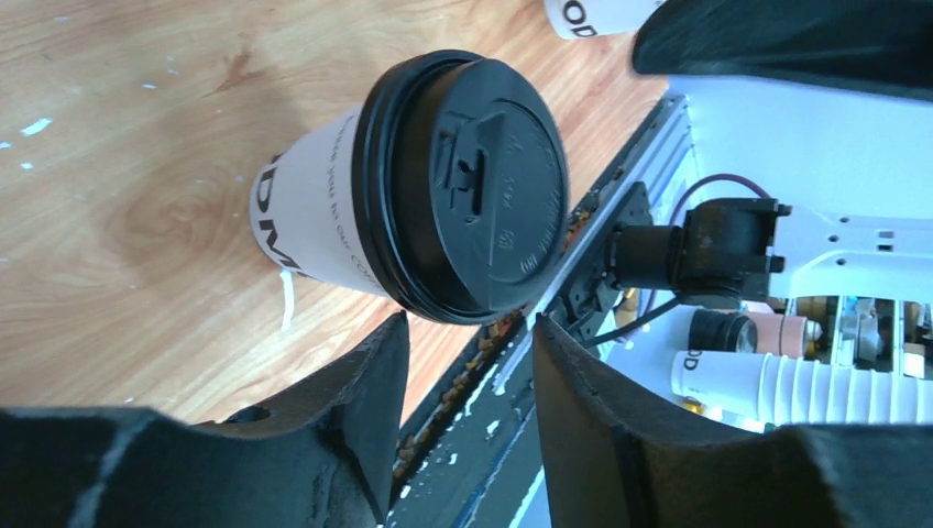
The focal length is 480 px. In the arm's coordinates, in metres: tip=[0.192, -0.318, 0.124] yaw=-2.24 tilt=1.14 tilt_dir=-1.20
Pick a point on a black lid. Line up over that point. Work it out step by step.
Black lid: pixel (458, 156)
Where the gripper would land: (470, 324)
Gap right in the picture: about -0.016 m
Gap up in the picture: about 0.048 m
Picture right, in the arm's axes = (cos(yaw), sin(yaw)) = (cos(-2.24), sin(-2.24)) = (-0.620, -0.784)
Picture up, in the arm's axes = (-sin(yaw), cos(yaw)) = (0.784, -0.620)
Move = gap right * picture right + gap up * picture up = -0.016 * (-0.620, -0.784) + 0.048 * (0.784, -0.620) = (0.048, -0.017) m
Target = tip + move = (0.192, -0.318) + (0.048, -0.017) = (0.240, -0.335) m
Length of the move = sqrt(0.048^2 + (-0.017)^2) = 0.051 m
Lined up before the move (within 0.02 m)? 0.051 >= 0.02, so no
